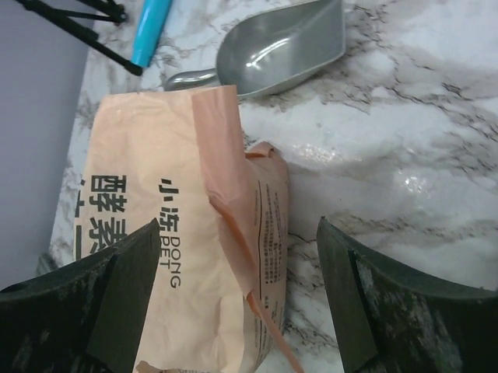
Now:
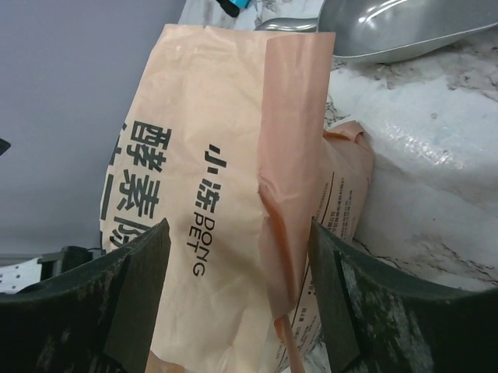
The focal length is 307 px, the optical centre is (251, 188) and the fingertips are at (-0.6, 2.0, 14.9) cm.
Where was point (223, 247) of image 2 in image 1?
[191, 256]
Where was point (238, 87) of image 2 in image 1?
[175, 131]
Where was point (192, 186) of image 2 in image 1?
[154, 215]
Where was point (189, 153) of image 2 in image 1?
[145, 190]
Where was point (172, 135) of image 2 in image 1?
[127, 179]
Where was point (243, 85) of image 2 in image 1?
[179, 129]
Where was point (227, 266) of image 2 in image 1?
[198, 269]
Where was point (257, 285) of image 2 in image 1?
[226, 275]
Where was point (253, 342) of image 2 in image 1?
[234, 322]
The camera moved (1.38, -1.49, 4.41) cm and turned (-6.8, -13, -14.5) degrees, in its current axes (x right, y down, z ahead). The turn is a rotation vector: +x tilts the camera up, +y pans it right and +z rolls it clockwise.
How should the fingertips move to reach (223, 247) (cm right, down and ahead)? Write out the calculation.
Same point in image 1: (191, 256)
Lens distortion: small
With the camera's turn undone = (191, 256) rotated by (6.8, 13, 14.5) degrees = (251, 210)
Disparity in y = 210 − 247 = -37 px
Pixels from centre = 210 − 188 = 22 px
Depth = (focal length × move down − pixels from centre × move ahead) / disparity = (307 × (-1.49) − 22 × 4.41) / (-37) = (-457.43 − 97.02) / (-37) = -554.45 / (-37) = 15.0 cm
Right of the camera = (x − centre x) × depth / focal length = (223 − 251) × 15.0 / 307 = -1.4 cm
Down from the camera = (y − centre y) × depth / focal length = (247 − 188) × 15.0 / 307 = 2.9 cm
From the fingertips = (right, down, depth) − fingertips = (-1.4, 2.9, 15.0) − (-0.6, 2.0, 14.9) = (-0.8, 0.9, 0.1) cm
If I closed now, would that point be between the fingertips? yes
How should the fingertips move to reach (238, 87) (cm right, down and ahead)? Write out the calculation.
Same point in image 1: (175, 131)
Lens distortion: small
With the camera's turn undone = (175, 131) rotated by (6.8, 13, 14.5) degrees = (266, 86)
Disparity in x = 266 − 238 = 28 px
Pixels from centre = 266 − 251 = 15 px
Depth = (focal length × move right − pixels from centre × move ahead) / disparity = (307 × 1.38 − 15 × 4.41) / 28 = (423.66 − 66.15) / 28 = 357.51 / 28 = 12.8 cm
Right of the camera = (x − centre x) × depth / focal length = (238 − 251) × 12.8 / 307 = -0.5 cm
Down from the camera = (y − centre y) × depth / focal length = (87 − 188) × 12.8 / 307 = -4.2 cm
From the fingertips = (right, down, depth) − fingertips = (-0.5, -4.2, 12.8) − (-0.6, 2.0, 14.9) = (0.1, -6.2, -2.1) cm
If I closed now, would that point be between the fingertips? no
